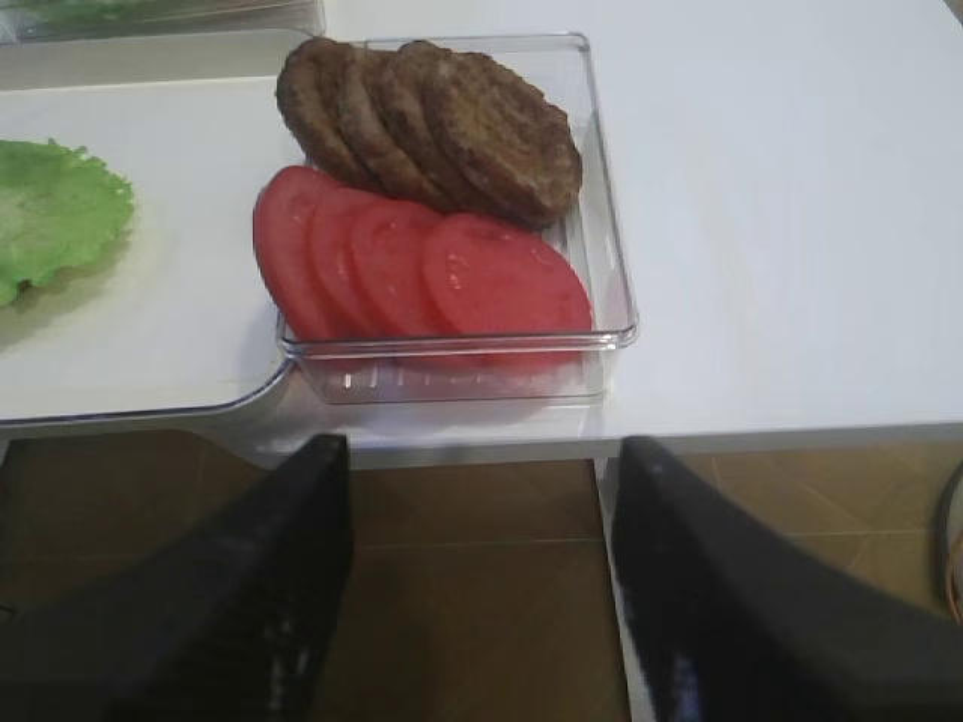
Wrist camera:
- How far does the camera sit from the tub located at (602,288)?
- About 33.4 cm
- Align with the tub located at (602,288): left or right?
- Right
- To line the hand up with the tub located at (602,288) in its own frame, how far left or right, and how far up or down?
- Right by 5.5 cm, then down by 3.4 cm
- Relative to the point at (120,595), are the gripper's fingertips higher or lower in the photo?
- Higher
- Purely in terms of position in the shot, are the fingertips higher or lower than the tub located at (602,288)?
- Lower
